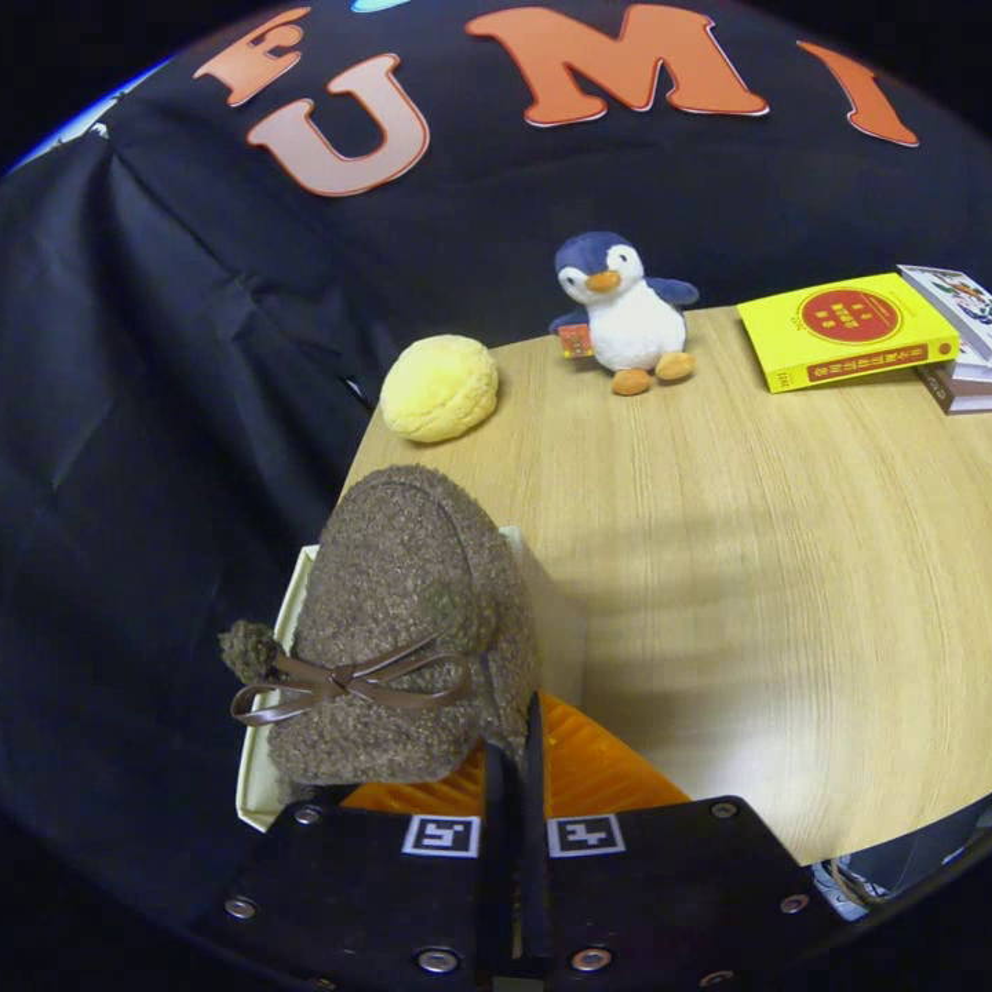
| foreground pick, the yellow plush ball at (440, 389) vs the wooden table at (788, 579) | wooden table |
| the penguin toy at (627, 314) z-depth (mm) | 465 |
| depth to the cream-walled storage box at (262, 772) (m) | 0.236 |
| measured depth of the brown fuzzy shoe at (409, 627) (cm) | 12.8 |
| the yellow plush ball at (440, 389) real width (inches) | 5.9 |
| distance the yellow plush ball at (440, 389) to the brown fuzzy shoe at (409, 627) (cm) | 45.8 |
